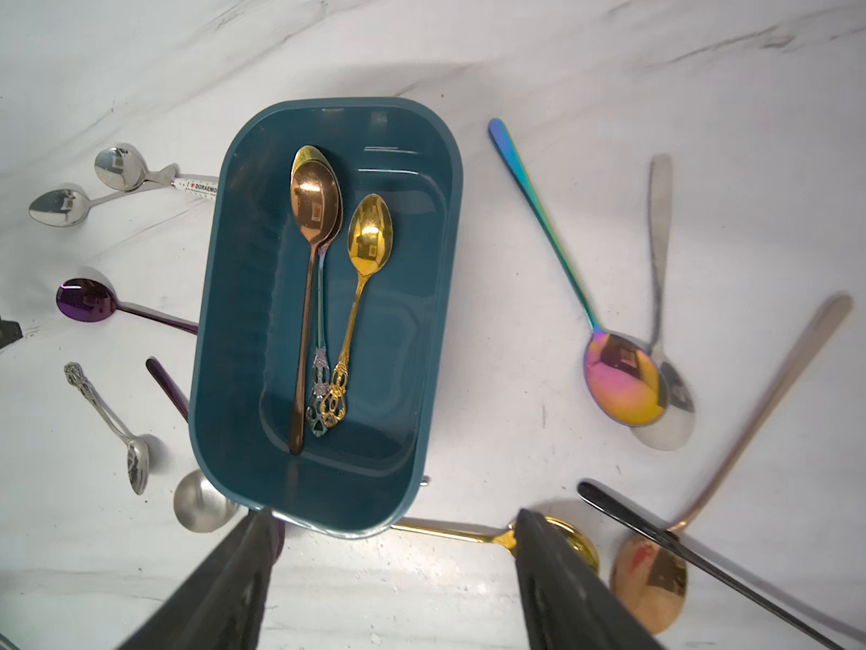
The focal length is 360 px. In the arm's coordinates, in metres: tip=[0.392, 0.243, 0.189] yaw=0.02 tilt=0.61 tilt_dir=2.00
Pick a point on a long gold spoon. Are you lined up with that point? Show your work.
Long gold spoon: at (650, 572)
Going straight down, the gripper lands at: (459, 424)
Gap right in the picture: about 0.111 m
Gap up in the picture: about -0.069 m
Picture right, in the arm's axes = (cos(yaw), sin(yaw)) = (cos(0.02), sin(0.02)) = (1.000, 0.020)
Picture up, in the arm's axes = (-sin(yaw), cos(yaw)) = (-0.020, 1.000)
Move = gap right * picture right + gap up * picture up = 0.111 * (1.000, 0.020) + (-0.069) * (-0.020, 1.000) = (0.112, -0.067) m
Goal = tip + move = (0.392, 0.243) + (0.112, -0.067) = (0.504, 0.176) m
Length of the move = sqrt(0.112^2 + (-0.067)^2) = 0.131 m
Lined up (within 0.02 m)? 0.131 >= 0.02, so no
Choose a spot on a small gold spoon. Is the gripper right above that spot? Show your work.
Small gold spoon: at (369, 233)
Going straight down, the gripper lands at: (459, 424)
Gap right in the picture: about -0.059 m
Gap up in the picture: about 0.126 m
Picture right, in the arm's axes = (cos(yaw), sin(yaw)) = (cos(0.02), sin(0.02)) = (1.000, 0.020)
Picture up, in the arm's axes = (-sin(yaw), cos(yaw)) = (-0.020, 1.000)
Move = gap right * picture right + gap up * picture up = -0.059 * (1.000, 0.020) + 0.126 * (-0.020, 1.000) = (-0.062, 0.125) m
Goal = tip + move = (0.392, 0.243) + (-0.062, 0.125) = (0.330, 0.368) m
Length of the move = sqrt((-0.062)^2 + 0.125^2) = 0.140 m
Lined up (within 0.02 m)? 0.140 >= 0.02, so no
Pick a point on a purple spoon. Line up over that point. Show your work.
Purple spoon: at (87, 301)
Going straight down, the gripper lands at: (459, 424)
Gap right in the picture: about -0.348 m
Gap up in the picture: about 0.091 m
Picture right, in the arm's axes = (cos(yaw), sin(yaw)) = (cos(0.02), sin(0.02)) = (1.000, 0.020)
Picture up, in the arm's axes = (-sin(yaw), cos(yaw)) = (-0.020, 1.000)
Move = gap right * picture right + gap up * picture up = -0.348 * (1.000, 0.020) + 0.091 * (-0.020, 1.000) = (-0.350, 0.084) m
Goal = tip + move = (0.392, 0.243) + (-0.350, 0.084) = (0.042, 0.327) m
Length of the move = sqrt((-0.350)^2 + 0.084^2) = 0.360 m
Lined up before the move (within 0.02 m)? 0.360 >= 0.02, so no
